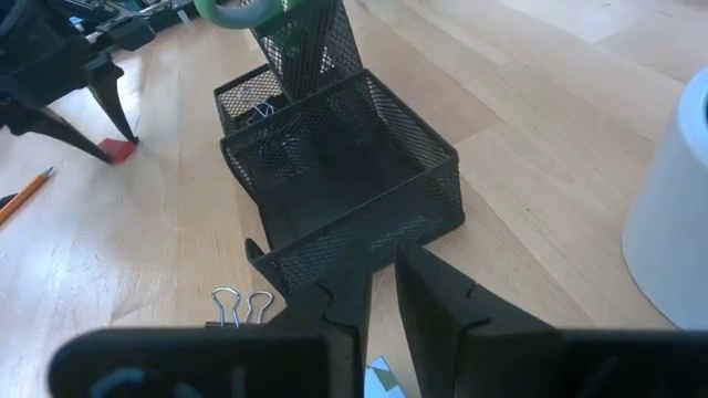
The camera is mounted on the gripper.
Q: Dragging the orange pencil at column 30, row 189 to the left in the image: toward the centre or away from the centre?
A: Away from the centre
Q: As the wrist camera sees it, which direction, right or left, takes the gripper away from contact with the orange pencil at column 30, row 189?
A: Right
